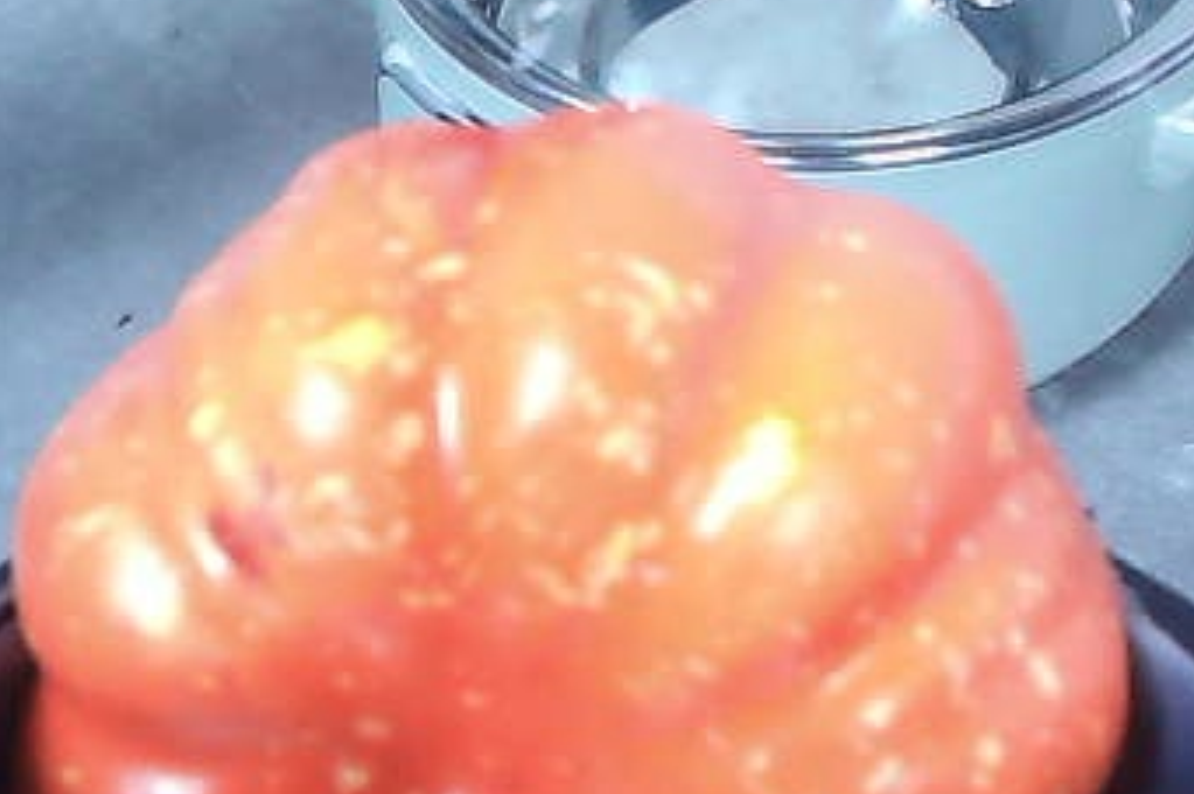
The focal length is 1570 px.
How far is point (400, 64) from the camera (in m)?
0.39
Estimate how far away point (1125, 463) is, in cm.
43.9
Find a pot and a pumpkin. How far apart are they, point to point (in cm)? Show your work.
Pot: pixel (1013, 229), depth ≈ 35.9 cm
Pumpkin: pixel (575, 634), depth ≈ 8.4 cm
Offset in the image plane ≈ 10.5 cm
Depth offset = 35.9 − 8.4 = 27.5 cm
Distance = √(offset in the image plane² + depth offset²) = √(10.5² + 27.5²) = 29.4 cm
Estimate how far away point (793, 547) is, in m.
0.08
